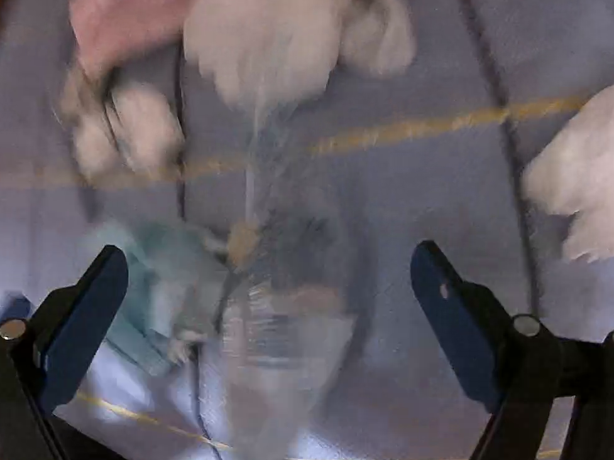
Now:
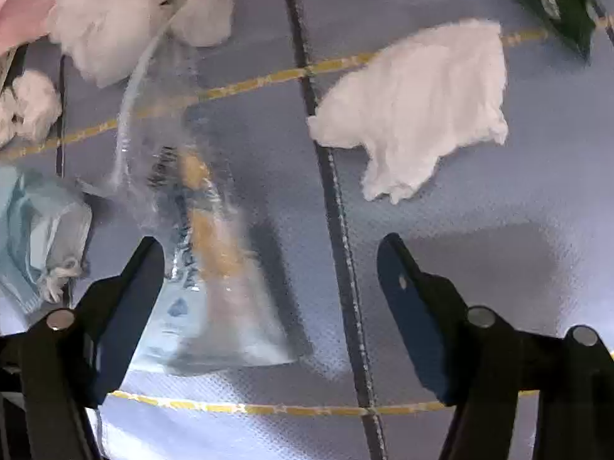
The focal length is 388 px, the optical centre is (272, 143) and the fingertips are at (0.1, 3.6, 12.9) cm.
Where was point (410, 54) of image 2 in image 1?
out of view
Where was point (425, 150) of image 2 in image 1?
out of view
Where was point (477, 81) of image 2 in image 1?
out of view
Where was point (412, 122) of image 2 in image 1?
out of view
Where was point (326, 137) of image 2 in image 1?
[554, 201]
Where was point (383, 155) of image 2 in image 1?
[593, 217]
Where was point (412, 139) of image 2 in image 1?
out of view
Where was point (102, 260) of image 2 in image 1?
[243, 322]
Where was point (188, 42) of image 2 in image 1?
[367, 67]
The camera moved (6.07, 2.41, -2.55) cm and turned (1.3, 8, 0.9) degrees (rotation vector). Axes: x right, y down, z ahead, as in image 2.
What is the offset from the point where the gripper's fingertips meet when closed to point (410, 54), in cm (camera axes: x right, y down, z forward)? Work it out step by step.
Match in image 1: out of view, so can't triangulate
Depth ~ 14.3 cm
Right of the camera ~ 5.4 cm
Down from the camera ~ -3.5 cm
From the fingertips = (right, down, depth) - fingertips = (5.4, -3.5, 14.3) - (0.1, 3.6, 12.9) = (5.3, -7.1, 1.4) cm
Would closing now pinch that exact spot? no
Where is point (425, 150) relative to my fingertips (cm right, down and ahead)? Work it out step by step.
Match in image 1: out of view, so can't triangulate
Depth ~ 13.7 cm
Right of the camera ~ 5.7 cm
Down from the camera ~ 0.3 cm
From the fingertips = (right, down, depth) - fingertips = (5.7, 0.3, 13.7) - (0.1, 3.6, 12.9) = (5.6, -3.3, 0.8) cm
Would closing now pinch that exact spot? no
